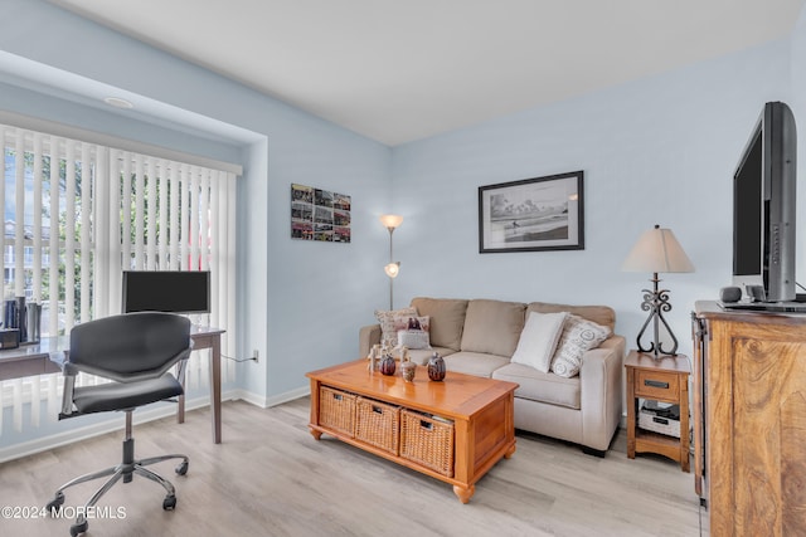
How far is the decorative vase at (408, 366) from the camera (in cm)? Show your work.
Edges: (407, 348), (408, 382)
Actual size ≈ 21.3 cm
Size in the image = √((408 - 407)² + (382 - 348)²) = 34 px
Focal length ≈ 380 px
Distance = focal length × actual size / size in the image = 380 × 21.3 / 34 = 238.1 cm
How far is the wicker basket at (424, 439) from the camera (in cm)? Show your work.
Edges: (401, 410), (451, 476)
Actual size ≈ 44.6 cm
Size in the image = √((451 - 401)² + (476 - 410)²) = 83 px
Distance = focal length × actual size / size in the image = 380 × 44.6 / 83 = 204.2 cm
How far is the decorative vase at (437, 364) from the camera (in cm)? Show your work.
Edges: (436, 351), (435, 381)
Actual size ≈ 19.0 cm
Size in the image = √((436 - 435)² + (381 - 351)²) = 30 px
Distance = focal length × actual size / size in the image = 380 × 19.0 / 30 = 240.7 cm
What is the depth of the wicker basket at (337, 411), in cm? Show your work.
Edges: (321, 387), (354, 435)
Actual size ≈ 38.1 cm
Size in the image = √((354 - 321)² + (435 - 387)²) = 58 px
Distance = focal length × actual size / size in the image = 380 × 38.1 / 58 = 249.6 cm
